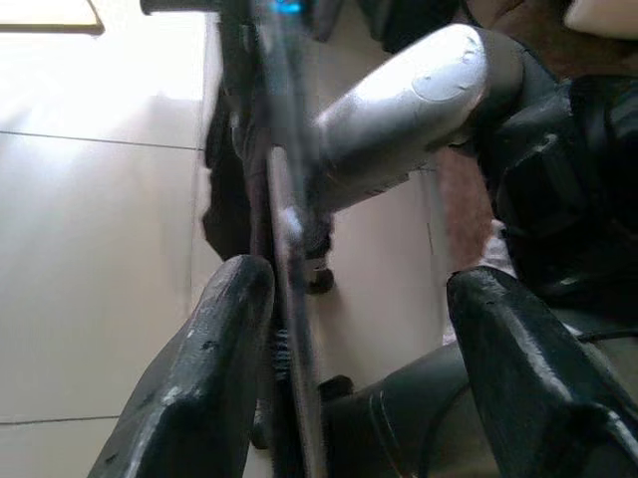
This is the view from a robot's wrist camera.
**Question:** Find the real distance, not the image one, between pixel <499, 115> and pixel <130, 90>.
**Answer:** 898 mm

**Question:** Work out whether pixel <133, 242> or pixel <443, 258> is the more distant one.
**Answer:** pixel <443, 258>

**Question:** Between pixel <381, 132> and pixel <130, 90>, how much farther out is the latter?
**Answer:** 629 mm

